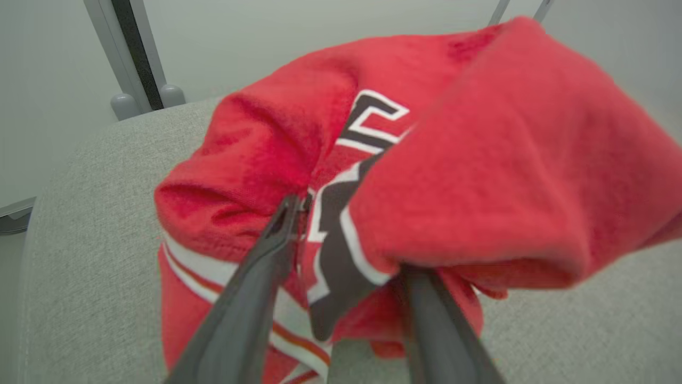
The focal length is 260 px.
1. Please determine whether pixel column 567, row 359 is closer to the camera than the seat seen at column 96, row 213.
Yes
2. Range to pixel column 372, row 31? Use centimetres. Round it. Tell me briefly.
Maybe 64 centimeters.
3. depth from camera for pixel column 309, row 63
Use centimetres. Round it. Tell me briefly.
11 centimeters, roughly.
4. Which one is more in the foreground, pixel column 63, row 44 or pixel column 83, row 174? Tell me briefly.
Pixel column 83, row 174, it seems.
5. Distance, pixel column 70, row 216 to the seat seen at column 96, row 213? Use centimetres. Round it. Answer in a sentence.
That's roughly 2 centimeters.
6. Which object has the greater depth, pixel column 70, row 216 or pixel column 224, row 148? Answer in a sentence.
The more distant is pixel column 70, row 216.
